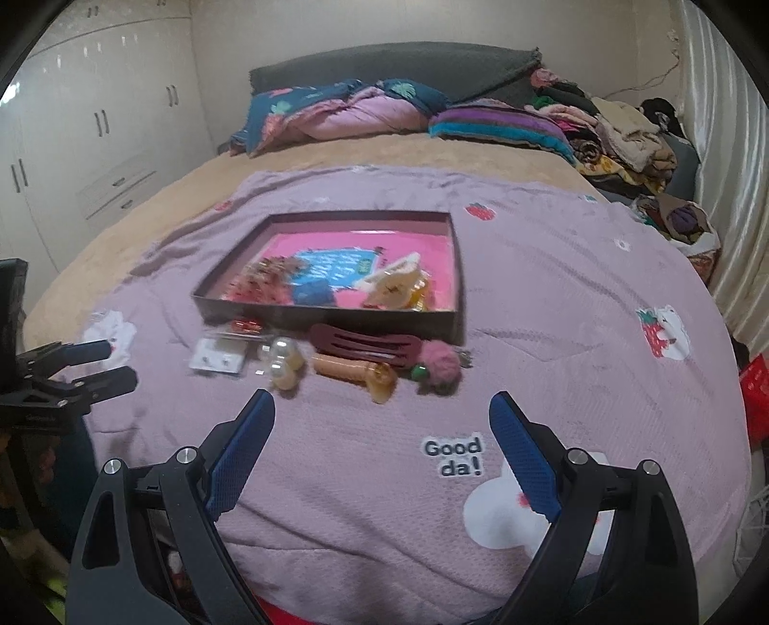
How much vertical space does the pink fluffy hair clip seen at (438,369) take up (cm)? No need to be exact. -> around 3 cm
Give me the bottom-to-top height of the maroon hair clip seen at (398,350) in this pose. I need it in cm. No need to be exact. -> around 2 cm
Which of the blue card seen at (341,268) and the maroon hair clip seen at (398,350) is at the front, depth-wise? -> the maroon hair clip
